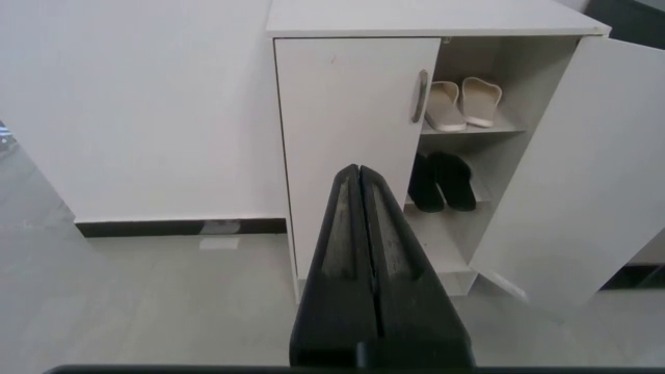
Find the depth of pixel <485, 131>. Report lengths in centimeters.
70.5
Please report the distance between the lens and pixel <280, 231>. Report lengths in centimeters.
117.4
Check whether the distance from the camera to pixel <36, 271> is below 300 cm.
Yes.
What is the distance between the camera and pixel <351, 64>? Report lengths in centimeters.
54.8
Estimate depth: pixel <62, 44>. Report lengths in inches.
28.6
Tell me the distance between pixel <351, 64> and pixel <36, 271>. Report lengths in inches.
45.1
